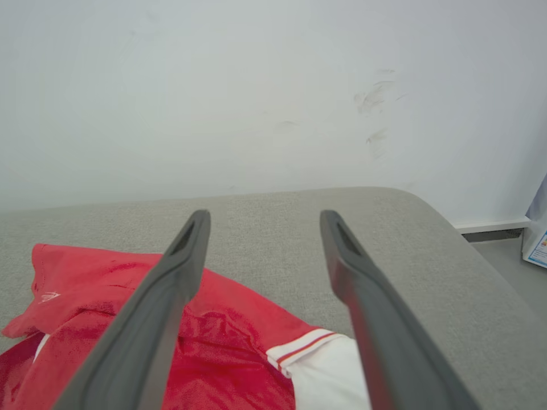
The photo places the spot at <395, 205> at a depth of 18.1 inches.
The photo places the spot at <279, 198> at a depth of 19.0 inches.
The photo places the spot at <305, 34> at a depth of 20.7 inches.
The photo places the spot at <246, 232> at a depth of 15.4 inches.
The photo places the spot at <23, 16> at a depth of 18.2 inches.
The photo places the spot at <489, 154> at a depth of 27.9 inches.
